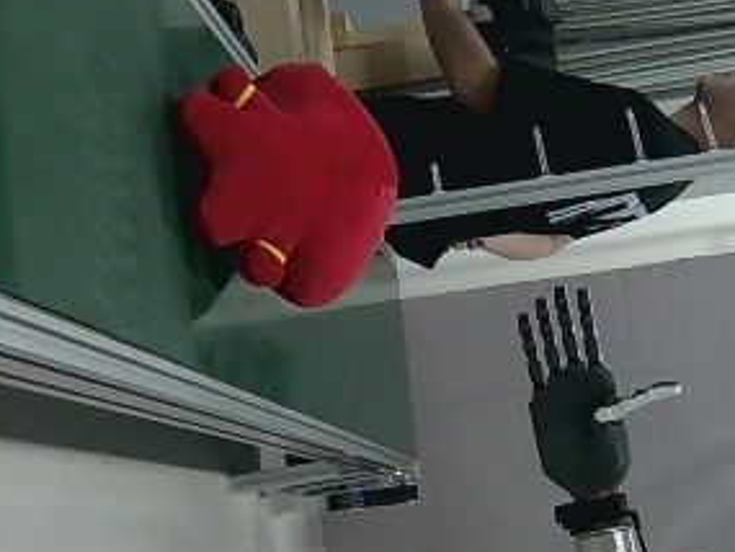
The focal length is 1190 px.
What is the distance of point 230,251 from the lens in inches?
31.72

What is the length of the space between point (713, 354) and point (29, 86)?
4.600ft

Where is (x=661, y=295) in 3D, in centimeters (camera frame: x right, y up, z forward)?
(44.6, -2.9, 177.9)

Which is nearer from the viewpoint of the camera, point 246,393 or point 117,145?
point 117,145

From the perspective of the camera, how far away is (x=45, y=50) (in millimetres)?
549

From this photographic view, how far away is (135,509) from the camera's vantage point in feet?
3.617

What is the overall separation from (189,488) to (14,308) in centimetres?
80.7

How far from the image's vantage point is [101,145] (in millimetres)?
601

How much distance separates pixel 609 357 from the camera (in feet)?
5.841

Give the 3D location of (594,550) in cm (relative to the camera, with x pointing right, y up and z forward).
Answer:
(25.7, -31.2, 132.0)

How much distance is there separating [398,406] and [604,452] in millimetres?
263

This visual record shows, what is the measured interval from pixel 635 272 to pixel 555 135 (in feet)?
1.047

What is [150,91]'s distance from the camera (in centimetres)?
68.9

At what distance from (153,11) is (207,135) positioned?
0.077 metres

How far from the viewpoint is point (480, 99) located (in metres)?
2.063

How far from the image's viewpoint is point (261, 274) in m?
0.785

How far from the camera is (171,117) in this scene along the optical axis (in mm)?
722

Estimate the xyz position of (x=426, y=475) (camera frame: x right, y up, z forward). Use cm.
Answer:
(9.0, -30.4, 179.8)

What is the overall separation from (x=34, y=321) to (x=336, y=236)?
1.068 ft
